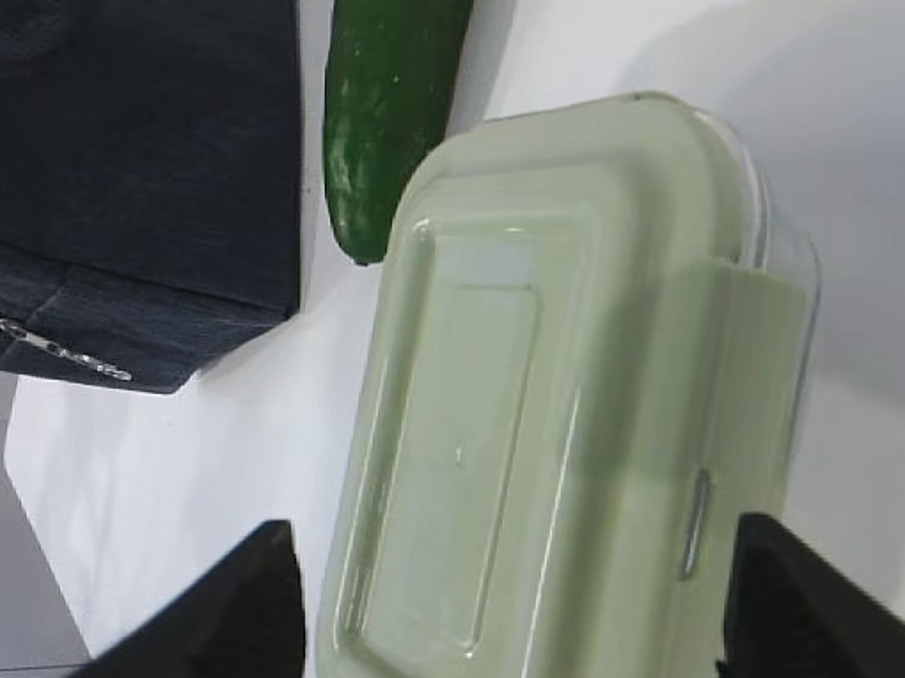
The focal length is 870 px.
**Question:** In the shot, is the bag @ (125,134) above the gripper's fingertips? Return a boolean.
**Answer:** True.

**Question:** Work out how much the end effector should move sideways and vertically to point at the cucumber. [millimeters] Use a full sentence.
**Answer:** To line the gripper up with the cucumber, it should move 33 millimeters to the left and 57 millimeters up.

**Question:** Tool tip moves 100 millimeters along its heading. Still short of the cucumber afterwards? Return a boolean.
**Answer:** True

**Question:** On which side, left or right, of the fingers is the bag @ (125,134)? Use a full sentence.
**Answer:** Horizontally, the bag @ (125,134) is offset from the gripper to the left.

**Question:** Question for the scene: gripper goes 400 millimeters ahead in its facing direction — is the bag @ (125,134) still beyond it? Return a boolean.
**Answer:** False

